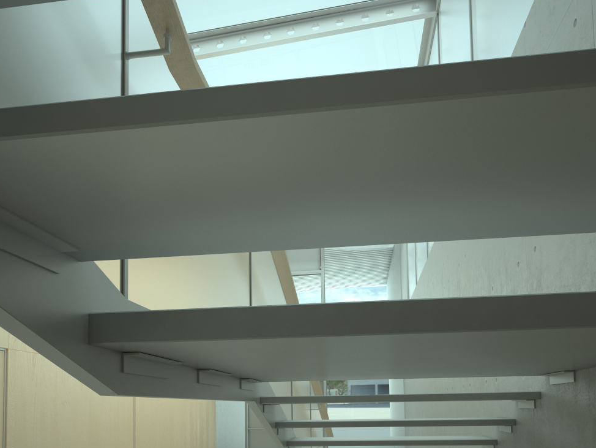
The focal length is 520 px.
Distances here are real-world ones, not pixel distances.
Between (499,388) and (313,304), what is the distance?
9.45ft

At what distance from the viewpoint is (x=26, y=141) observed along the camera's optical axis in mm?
662

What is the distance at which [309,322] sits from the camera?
1.06 meters

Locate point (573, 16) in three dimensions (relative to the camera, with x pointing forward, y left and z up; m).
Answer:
(2.57, -1.18, 0.84)

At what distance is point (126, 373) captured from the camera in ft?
4.13

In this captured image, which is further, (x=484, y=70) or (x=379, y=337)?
(x=379, y=337)

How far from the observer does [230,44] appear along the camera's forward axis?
736cm

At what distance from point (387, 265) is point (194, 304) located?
1154 cm

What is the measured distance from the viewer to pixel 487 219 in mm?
931

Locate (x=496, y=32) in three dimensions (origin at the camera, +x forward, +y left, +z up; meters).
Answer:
(4.11, -1.37, 1.26)

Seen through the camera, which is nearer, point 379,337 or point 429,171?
point 429,171

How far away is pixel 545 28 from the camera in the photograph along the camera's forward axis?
293 centimetres

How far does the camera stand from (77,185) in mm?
777

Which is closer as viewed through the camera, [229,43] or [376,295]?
[229,43]

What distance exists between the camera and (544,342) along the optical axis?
121 cm

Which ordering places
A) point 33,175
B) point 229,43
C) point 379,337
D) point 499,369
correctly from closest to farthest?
point 33,175
point 379,337
point 499,369
point 229,43

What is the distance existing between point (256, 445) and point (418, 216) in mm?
12446

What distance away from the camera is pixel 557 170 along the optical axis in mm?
762

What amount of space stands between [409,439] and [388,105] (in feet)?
11.5

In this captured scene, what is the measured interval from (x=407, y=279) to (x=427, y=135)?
10853 mm

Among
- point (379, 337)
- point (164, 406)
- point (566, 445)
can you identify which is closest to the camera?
point (379, 337)

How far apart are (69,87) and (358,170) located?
789 millimetres

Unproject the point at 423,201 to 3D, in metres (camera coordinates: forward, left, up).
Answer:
(0.85, -0.19, 0.03)
